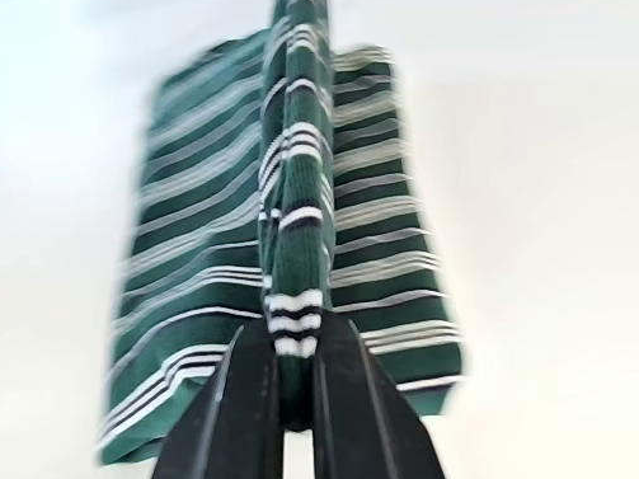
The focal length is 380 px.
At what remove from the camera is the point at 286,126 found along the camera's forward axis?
4.22 inches

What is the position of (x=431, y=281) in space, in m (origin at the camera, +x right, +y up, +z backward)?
(0.052, -0.020, -0.180)

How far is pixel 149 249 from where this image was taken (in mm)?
235

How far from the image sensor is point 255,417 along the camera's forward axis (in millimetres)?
59

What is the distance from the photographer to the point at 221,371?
0.068 m

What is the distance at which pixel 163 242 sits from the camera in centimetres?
23.4

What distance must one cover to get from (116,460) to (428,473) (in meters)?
0.176

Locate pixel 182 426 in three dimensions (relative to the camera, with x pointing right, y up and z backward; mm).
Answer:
(-22, -30, -60)

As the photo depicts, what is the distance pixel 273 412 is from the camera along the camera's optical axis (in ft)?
0.202

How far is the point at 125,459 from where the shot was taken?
0.172 metres

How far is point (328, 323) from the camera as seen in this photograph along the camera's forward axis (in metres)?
0.078

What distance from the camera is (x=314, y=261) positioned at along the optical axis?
8.2cm

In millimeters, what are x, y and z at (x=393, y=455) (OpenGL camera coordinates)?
(11, -32, -55)
